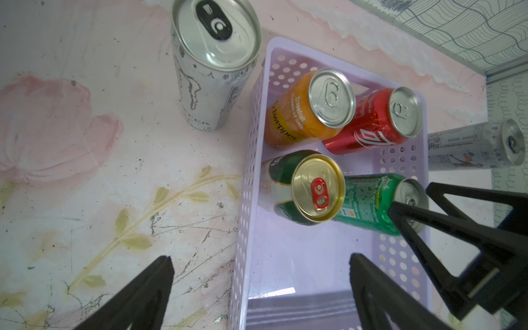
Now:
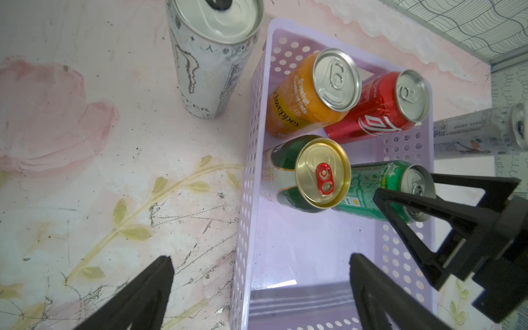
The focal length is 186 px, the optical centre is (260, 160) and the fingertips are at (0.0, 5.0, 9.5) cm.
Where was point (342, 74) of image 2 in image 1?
[337, 92]
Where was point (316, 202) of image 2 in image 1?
[311, 215]
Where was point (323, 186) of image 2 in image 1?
[318, 200]
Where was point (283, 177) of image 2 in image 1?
[280, 191]
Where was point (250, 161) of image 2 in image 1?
[248, 172]
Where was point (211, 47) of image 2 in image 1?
[212, 74]
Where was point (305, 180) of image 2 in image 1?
[301, 194]
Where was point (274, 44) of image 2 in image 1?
[273, 61]
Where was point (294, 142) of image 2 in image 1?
[291, 157]
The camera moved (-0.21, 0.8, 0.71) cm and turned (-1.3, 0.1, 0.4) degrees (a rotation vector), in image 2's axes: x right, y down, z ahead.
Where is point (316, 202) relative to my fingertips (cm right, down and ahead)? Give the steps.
In image 1: (311, 215)
Lens distortion: small
With the camera's turn undone = (311, 215) rotated by (1.3, -0.1, -0.4) degrees = (311, 210)
Shift in y = 210 - 202 = 8 px, too small to triangulate
Depth by eye ≈ 15.1 cm
Right of the camera ≈ 4.5 cm
Down from the camera ≈ 3.2 cm
Offset = (right, down, depth) - fingertips = (4.5, 3.2, 15.1) - (0.0, 5.0, 9.5) = (4.5, -1.8, 5.6) cm
Between the fingers? no
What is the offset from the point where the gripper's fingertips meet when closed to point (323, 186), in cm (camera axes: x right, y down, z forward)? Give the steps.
In image 1: (318, 200)
Lens distortion: small
With the camera's turn undone = (318, 200) rotated by (1.3, -0.1, -0.4) degrees = (318, 195)
Shift in y = 195 - 186 = 9 px, too small to triangulate
Depth by eye ≈ 15.2 cm
Right of the camera = (x - centre x) · depth / focal length = (323 - 260) · 15.2 / 186 = 5.1 cm
Down from the camera = (y - centre y) · depth / focal length = (186 - 160) · 15.2 / 186 = 2.1 cm
Offset = (right, down, depth) - fingertips = (5.1, 2.1, 15.2) - (0.0, 5.0, 9.5) = (5.1, -2.9, 5.7) cm
Between the fingers? no
